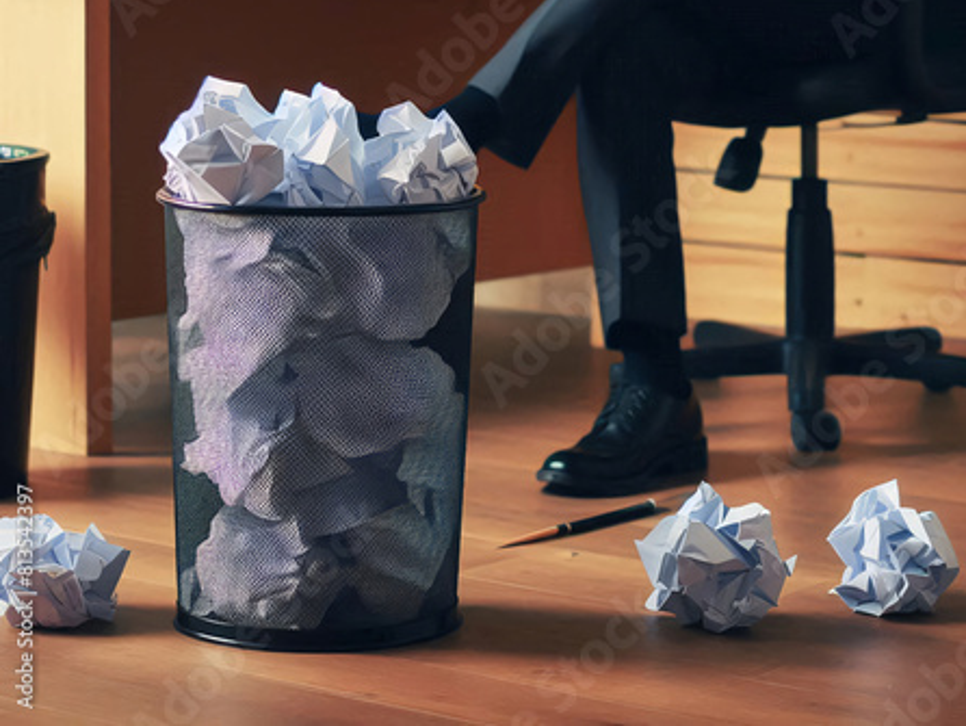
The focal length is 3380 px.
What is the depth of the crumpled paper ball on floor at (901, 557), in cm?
302.4
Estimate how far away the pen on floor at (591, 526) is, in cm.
345.9
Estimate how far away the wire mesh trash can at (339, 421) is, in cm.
277.1
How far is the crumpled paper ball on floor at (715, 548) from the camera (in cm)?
293.6
